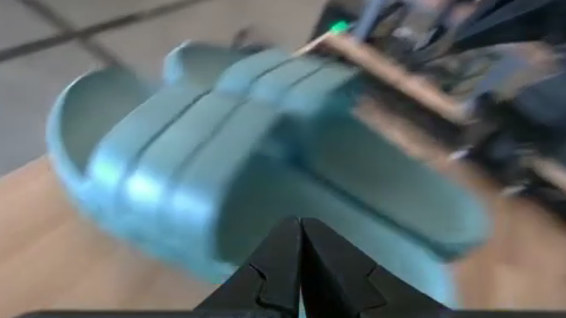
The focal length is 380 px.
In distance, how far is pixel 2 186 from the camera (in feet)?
0.636

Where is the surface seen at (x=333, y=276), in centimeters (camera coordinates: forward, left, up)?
(7.1, -0.9, -2.2)

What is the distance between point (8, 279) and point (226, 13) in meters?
2.504

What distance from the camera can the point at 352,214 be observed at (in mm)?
228

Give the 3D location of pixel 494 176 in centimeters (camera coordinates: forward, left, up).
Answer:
(65.3, -35.6, -3.0)

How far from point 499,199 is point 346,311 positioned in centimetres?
63.8

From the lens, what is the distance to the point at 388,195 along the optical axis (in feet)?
0.808

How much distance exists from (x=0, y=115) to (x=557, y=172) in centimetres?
170.3

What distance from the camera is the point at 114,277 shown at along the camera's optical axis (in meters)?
0.184

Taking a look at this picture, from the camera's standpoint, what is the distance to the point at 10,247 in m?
0.176

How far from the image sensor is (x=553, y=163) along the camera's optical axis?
0.651m

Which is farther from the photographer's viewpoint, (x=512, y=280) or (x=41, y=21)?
(x=41, y=21)

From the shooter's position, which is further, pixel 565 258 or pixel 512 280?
pixel 565 258

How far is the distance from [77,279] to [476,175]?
0.621 m

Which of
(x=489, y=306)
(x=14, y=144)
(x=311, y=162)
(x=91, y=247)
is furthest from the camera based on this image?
(x=14, y=144)

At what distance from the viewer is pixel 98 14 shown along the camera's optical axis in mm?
2011

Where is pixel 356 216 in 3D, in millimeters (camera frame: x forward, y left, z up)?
(228, -43, -34)

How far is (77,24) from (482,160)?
1.968 metres

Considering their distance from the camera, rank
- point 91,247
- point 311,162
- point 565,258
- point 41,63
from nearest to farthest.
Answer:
1. point 91,247
2. point 311,162
3. point 565,258
4. point 41,63

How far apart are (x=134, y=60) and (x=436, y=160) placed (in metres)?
1.638

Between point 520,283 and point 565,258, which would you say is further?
point 565,258

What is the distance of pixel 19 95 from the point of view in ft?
4.882

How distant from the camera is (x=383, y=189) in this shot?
0.816 feet
